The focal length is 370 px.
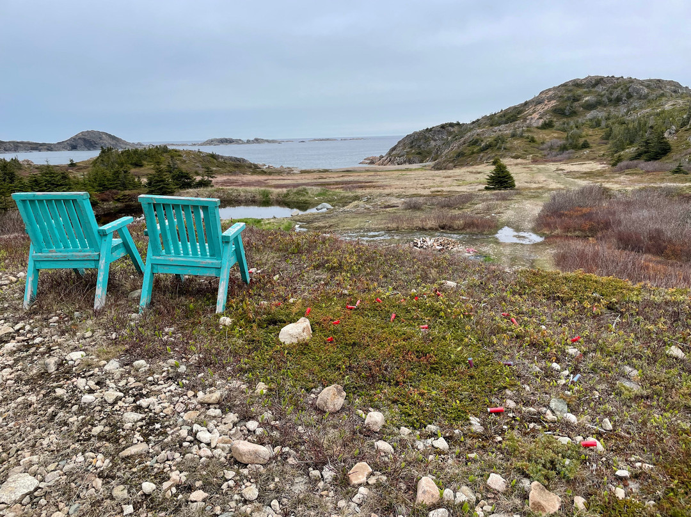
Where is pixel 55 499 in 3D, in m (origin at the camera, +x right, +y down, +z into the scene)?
(-1.99, 1.65, 2.56)

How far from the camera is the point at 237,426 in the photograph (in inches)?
132

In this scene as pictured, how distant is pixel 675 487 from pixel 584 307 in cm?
359

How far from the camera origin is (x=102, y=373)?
3.99 meters

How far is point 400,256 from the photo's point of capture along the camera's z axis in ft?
28.0

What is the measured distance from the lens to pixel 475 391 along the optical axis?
3877 mm

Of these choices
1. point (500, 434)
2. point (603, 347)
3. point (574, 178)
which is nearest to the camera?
point (500, 434)

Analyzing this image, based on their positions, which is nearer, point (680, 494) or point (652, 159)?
point (680, 494)

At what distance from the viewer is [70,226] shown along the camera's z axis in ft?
17.4

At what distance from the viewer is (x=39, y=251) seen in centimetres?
539

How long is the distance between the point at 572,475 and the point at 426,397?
1.33m

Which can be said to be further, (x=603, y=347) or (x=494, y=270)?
(x=494, y=270)

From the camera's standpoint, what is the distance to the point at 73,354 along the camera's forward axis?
425 centimetres

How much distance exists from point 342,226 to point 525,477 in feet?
49.6

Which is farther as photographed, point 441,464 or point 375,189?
point 375,189

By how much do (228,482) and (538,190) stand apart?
1015 inches

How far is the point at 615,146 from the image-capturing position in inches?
1975

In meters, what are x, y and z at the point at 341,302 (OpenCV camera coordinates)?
(-0.07, 0.69, 5.85)

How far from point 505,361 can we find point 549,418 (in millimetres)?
878

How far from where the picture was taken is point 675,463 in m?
2.88

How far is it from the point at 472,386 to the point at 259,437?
2.21 m

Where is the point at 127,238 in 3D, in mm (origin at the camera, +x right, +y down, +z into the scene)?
(-3396, -304, 5816)

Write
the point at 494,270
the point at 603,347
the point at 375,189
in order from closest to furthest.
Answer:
the point at 603,347 < the point at 494,270 < the point at 375,189
